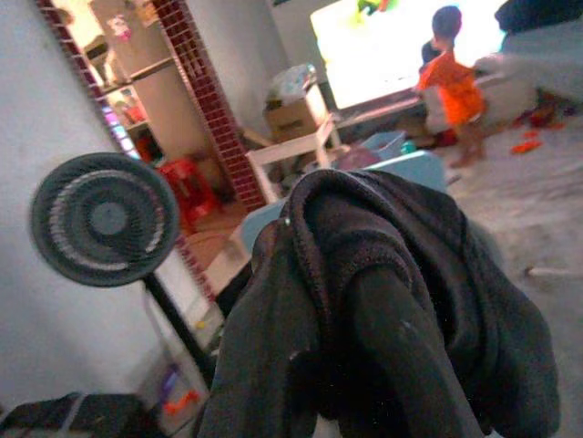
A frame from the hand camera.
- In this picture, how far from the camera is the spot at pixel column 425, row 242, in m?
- Somewhere near 0.103 m.
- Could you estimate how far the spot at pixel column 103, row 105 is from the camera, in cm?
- Looks like 127.3 cm.
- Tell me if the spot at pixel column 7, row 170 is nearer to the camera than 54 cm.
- no
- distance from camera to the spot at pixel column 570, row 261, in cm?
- 110.3 cm from the camera.
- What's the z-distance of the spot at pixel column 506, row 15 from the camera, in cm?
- 78.8 cm or so.
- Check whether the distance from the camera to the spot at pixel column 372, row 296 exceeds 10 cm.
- no
